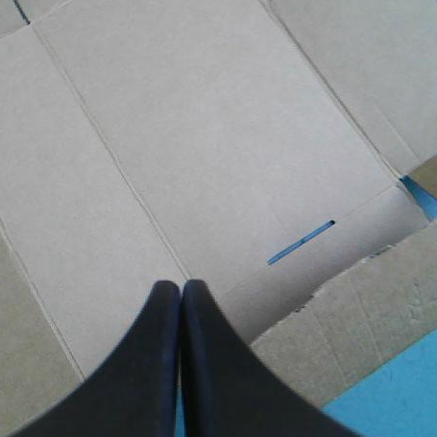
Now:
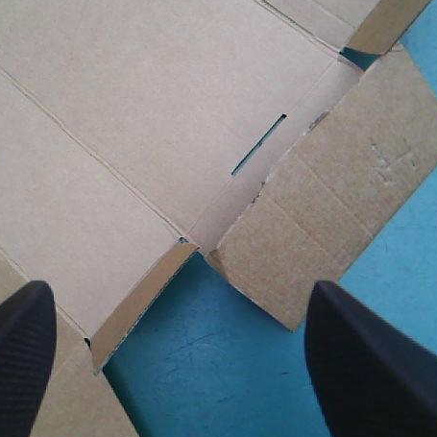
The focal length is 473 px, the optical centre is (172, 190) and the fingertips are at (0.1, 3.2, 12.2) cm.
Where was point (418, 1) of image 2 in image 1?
out of view
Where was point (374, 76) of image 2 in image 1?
out of view
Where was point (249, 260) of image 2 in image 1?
[273, 363]
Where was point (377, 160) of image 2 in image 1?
[414, 299]
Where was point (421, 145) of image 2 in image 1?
out of view
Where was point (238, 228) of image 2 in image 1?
[275, 331]
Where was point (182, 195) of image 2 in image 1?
[214, 267]
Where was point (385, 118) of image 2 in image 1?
[434, 264]
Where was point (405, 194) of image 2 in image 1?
[423, 333]
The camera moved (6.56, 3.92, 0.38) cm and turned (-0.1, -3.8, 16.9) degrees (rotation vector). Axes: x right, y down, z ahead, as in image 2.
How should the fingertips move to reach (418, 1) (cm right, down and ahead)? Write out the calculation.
Match in image 1: out of view, so can't triangulate
Estimated depth ≈ 28.4 cm
Right of the camera ≈ 14.5 cm
Down from the camera ≈ -11.2 cm
From the fingertips = (right, down, depth) - fingertips = (14.5, -11.2, 28.4) - (0.1, 3.2, 12.2) = (14.4, -14.4, 16.2) cm
If I closed now, would that point be between the fingertips? no
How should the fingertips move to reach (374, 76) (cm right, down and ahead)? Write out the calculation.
Match in image 1: out of view, so can't triangulate
Estimated depth ≈ 28.3 cm
Right of the camera ≈ 11.9 cm
Down from the camera ≈ -6.7 cm
From the fingertips = (right, down, depth) - fingertips = (11.9, -6.7, 28.3) - (0.1, 3.2, 12.2) = (11.8, -9.9, 16.1) cm
If I closed now, would that point be between the fingertips? no
